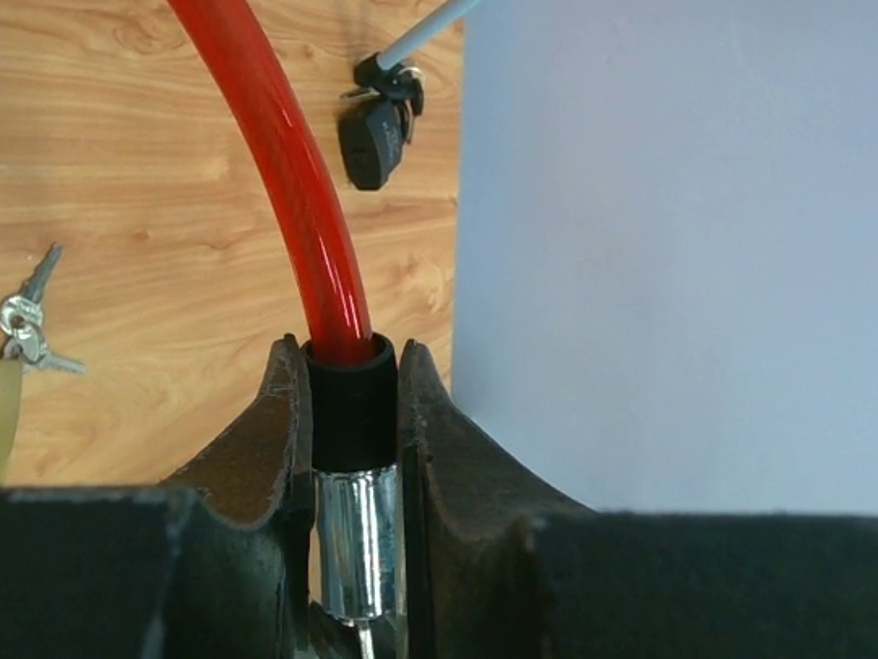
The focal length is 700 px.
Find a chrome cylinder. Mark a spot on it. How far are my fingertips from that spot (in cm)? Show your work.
Where the fingertips would meet: pixel (361, 358), depth ≈ 14.9 cm
Chrome cylinder: pixel (357, 495), depth ≈ 12.5 cm
Ahead = object depth - fingertip depth = 12.5 - 14.9 = -2.4 cm
Right of the fingertips ≈ 0.0 cm
Down from the fingertips ≈ 2.2 cm
Straight-line distance = sqrt(ahead^2 + right^2 + down^2) = sqrt((-2.4)^2 + 0.0^2 + 2.2^2) = 3.3 cm
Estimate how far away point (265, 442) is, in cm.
9.1
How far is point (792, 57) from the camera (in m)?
0.605
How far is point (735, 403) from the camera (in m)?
0.668
